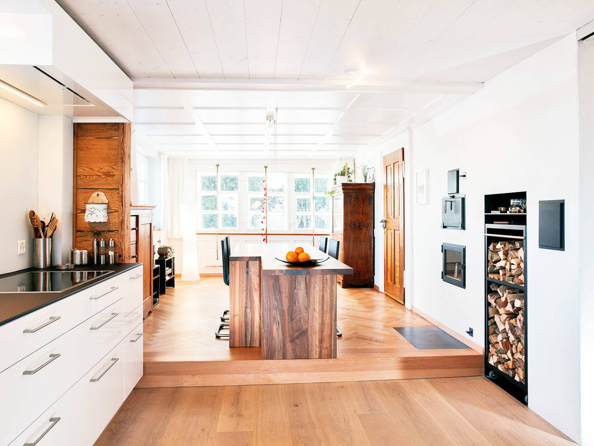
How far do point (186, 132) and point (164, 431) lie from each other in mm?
3721

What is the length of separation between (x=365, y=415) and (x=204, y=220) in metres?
5.39

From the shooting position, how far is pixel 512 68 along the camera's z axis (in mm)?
2769

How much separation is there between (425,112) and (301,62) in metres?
1.83

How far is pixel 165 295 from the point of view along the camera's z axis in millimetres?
5327

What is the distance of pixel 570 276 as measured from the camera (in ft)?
7.28

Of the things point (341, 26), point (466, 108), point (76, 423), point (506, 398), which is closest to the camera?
point (76, 423)

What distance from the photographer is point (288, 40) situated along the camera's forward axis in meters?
2.32

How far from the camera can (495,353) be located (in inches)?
116

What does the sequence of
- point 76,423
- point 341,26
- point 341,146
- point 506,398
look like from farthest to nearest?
point 341,146, point 506,398, point 341,26, point 76,423

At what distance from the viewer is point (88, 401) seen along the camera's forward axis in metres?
1.84

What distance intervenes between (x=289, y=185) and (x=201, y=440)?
18.3 ft

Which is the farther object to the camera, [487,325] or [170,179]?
[170,179]

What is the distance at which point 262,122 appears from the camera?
4276mm

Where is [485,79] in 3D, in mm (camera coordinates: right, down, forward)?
(1563, -1193, 3036)

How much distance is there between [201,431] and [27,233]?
1796 mm

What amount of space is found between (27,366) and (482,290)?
10.3 ft

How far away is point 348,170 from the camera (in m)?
6.48

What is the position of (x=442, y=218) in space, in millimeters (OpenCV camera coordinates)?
(1495, -48, 3751)

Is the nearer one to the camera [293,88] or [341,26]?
[341,26]

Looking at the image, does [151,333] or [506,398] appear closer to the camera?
[506,398]

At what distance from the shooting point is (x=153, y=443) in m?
2.05

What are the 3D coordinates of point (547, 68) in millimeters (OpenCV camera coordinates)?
(1660, -1027, 2440)
